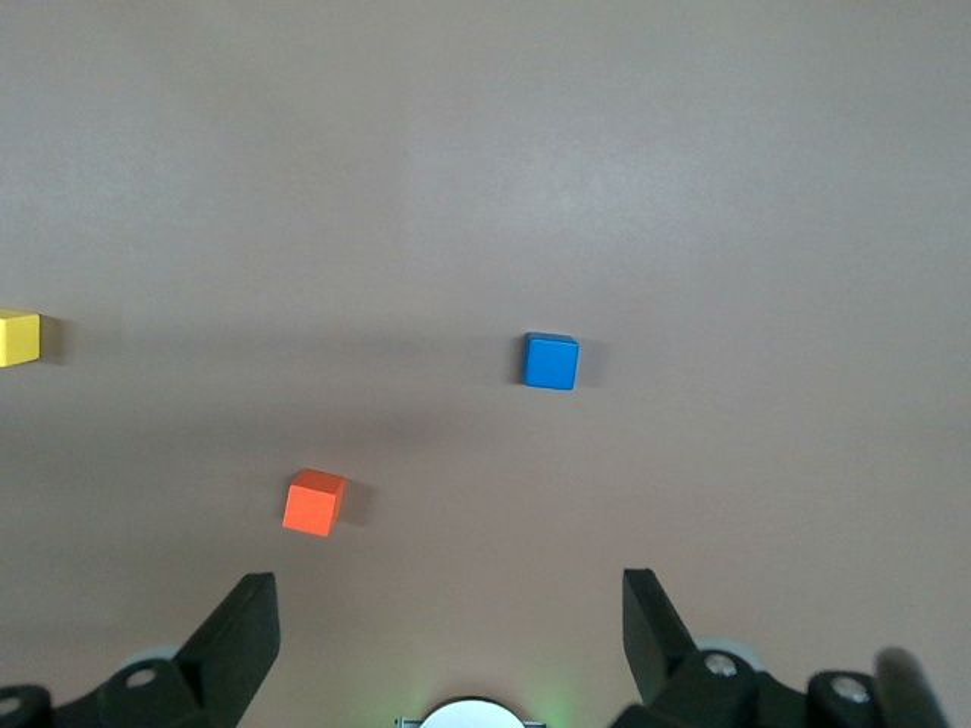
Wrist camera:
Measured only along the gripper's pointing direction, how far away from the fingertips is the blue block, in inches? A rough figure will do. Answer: 17 inches
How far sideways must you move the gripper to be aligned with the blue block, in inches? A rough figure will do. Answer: 3 inches right
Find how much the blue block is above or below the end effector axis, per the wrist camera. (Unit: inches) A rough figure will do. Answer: 1 inch up
